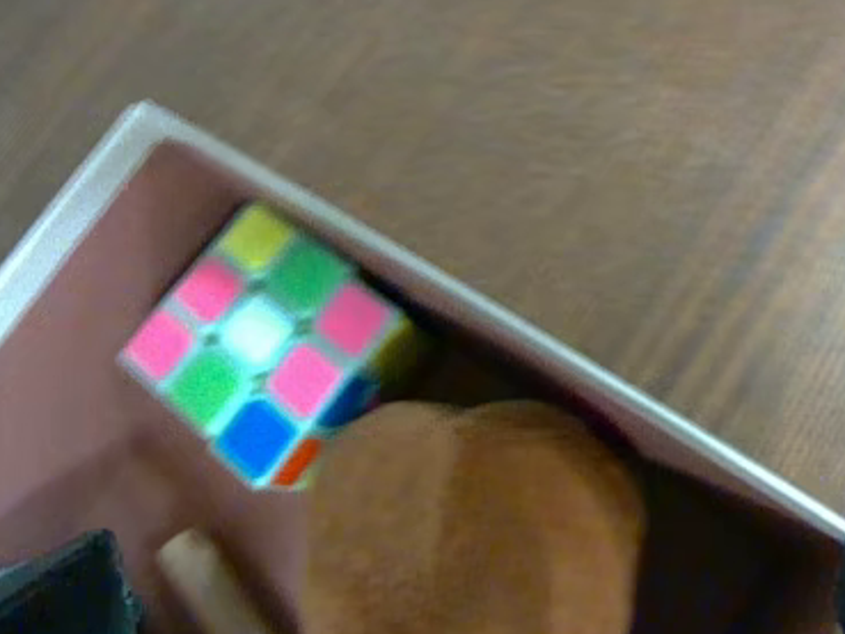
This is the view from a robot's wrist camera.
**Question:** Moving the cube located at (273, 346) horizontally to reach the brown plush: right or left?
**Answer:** right

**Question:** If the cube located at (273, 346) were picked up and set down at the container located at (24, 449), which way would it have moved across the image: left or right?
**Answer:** left

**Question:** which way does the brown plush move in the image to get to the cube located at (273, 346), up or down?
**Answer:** up

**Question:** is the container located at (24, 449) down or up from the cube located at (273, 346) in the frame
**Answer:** down

